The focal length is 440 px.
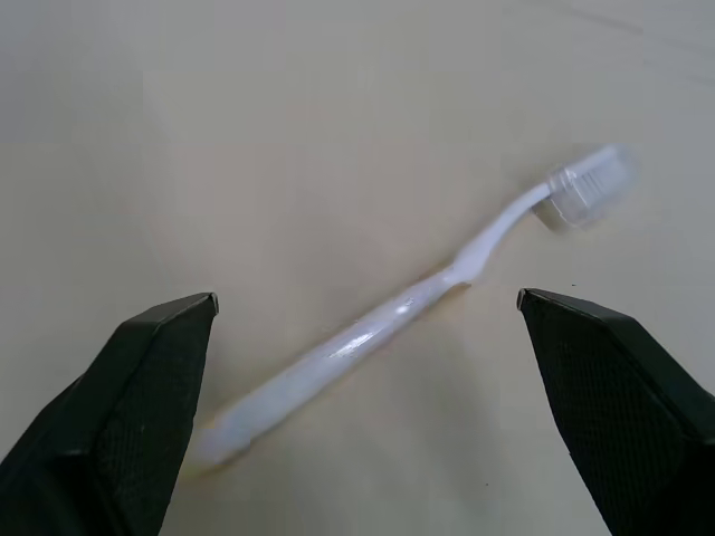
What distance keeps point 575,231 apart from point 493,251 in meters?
0.03

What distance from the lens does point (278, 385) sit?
12.4 cm

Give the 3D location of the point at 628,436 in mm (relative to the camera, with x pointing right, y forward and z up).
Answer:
(41, 64, -25)

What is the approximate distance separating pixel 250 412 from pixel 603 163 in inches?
6.30

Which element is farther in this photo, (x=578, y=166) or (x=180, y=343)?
(x=578, y=166)

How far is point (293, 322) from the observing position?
0.14 m

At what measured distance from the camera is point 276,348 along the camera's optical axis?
13.6 centimetres

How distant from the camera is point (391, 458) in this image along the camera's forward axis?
0.12 meters

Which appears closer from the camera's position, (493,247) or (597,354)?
(597,354)

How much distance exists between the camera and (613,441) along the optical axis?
6.7cm

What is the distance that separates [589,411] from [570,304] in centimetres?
2.0

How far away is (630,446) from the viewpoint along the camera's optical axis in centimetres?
6.4

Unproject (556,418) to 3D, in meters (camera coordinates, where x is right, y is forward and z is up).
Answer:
(0.040, 0.085, -0.029)

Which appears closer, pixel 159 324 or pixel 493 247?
pixel 159 324

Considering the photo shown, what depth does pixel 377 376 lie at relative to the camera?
0.439 feet

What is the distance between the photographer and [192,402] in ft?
0.29

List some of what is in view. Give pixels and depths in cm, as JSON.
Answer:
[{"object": "white toothbrush", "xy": [391, 318], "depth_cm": 13.7}]

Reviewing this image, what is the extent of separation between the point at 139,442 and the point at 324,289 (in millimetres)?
88
